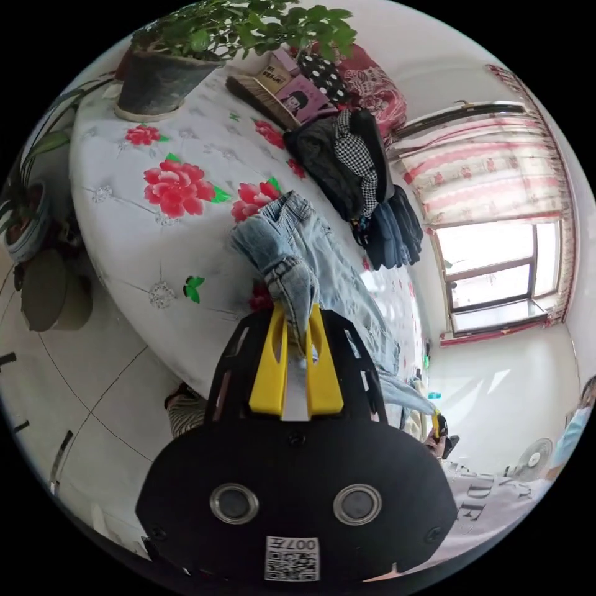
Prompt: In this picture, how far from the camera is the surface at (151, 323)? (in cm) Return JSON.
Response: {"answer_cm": 19.1}

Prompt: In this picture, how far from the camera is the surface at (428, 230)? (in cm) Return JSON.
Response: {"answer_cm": 161.2}

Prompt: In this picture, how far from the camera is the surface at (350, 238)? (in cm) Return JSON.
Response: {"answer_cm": 71.4}

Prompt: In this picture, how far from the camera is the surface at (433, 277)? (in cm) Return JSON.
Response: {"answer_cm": 191.6}

